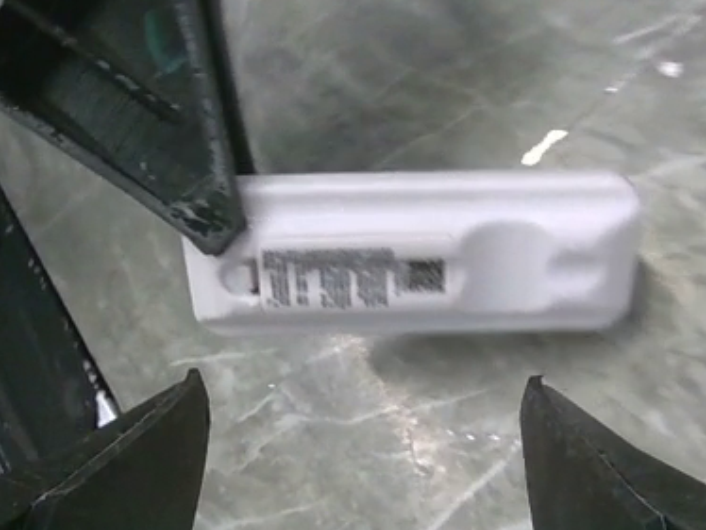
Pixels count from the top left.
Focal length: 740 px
spatial distance the spot at 250,280 to the spot at 554,93 (centimeters) ... 14.2
the spot at 195,504 depth (centimeters) ... 14.0
greater camera distance (the spot at 250,280, the spot at 165,430) ... spot at 250,280
which farther the spot at 657,504 or the spot at 554,93 ... spot at 554,93
